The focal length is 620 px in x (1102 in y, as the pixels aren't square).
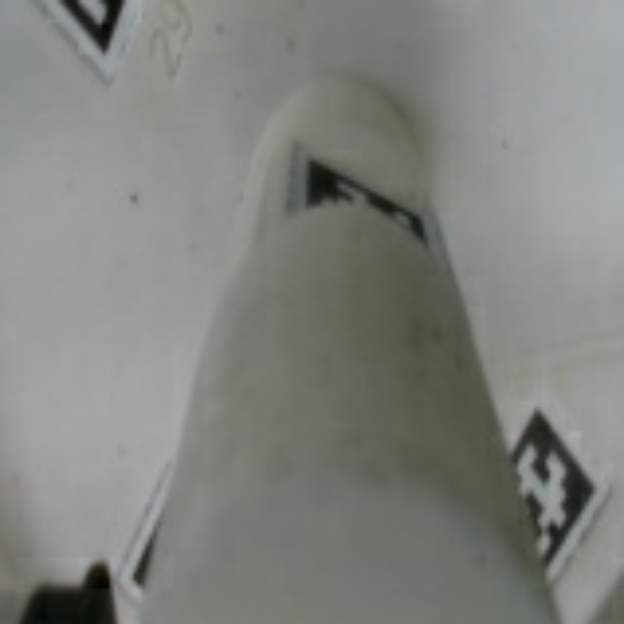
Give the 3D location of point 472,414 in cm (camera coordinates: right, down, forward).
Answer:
(1.6, 0.6, 6.0)

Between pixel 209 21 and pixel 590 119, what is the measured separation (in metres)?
0.083

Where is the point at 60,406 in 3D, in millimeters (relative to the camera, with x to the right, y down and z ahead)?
(-60, 13, 152)

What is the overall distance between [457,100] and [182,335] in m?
0.070

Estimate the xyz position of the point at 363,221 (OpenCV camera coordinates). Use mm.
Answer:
(7, -7, 80)

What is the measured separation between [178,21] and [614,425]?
0.114m

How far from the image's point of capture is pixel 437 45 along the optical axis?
131mm

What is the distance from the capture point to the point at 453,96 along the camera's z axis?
13.3 cm

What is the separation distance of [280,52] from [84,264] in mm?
53

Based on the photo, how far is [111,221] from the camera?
0.465 feet

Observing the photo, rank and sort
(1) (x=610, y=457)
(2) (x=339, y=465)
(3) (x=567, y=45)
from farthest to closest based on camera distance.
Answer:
(1) (x=610, y=457), (3) (x=567, y=45), (2) (x=339, y=465)

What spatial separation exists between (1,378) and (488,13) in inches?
4.77

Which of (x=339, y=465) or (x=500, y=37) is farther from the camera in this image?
(x=500, y=37)

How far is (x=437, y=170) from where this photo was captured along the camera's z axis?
0.137m

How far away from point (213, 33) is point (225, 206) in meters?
0.021

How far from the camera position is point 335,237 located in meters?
0.076

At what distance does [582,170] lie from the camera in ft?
0.443

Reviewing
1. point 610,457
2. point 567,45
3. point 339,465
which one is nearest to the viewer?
point 339,465

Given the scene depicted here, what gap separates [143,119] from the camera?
0.136 m

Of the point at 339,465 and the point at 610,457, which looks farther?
the point at 610,457

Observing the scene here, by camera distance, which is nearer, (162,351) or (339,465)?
(339,465)

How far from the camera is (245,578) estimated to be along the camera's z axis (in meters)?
0.049

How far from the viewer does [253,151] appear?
0.137 meters
